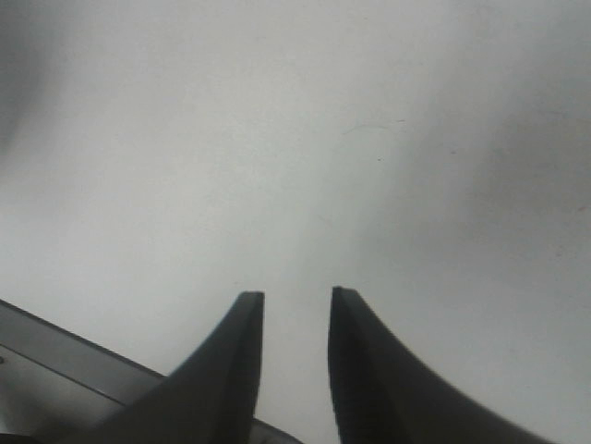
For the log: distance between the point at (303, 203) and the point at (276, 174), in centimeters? 1.9
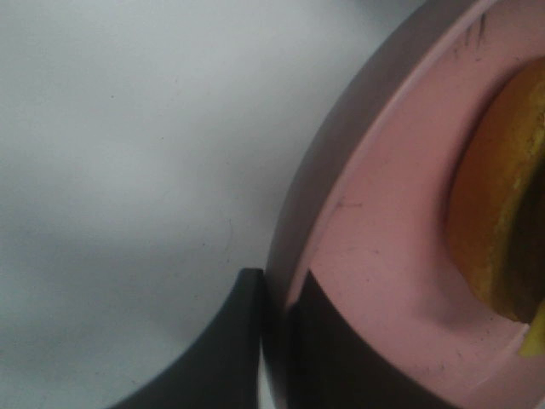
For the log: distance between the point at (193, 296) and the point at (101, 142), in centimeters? 10.0
